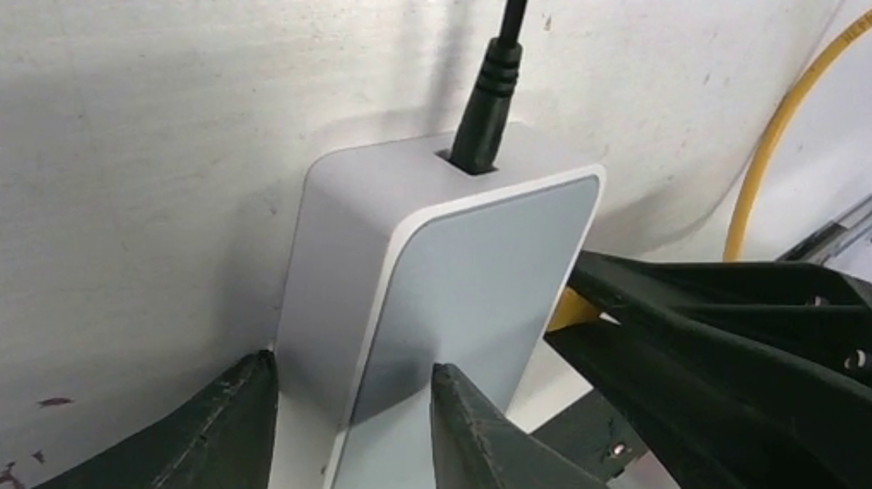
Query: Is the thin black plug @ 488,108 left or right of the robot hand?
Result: My answer: right.
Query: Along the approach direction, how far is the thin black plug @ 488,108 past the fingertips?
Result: Roughly 26mm.
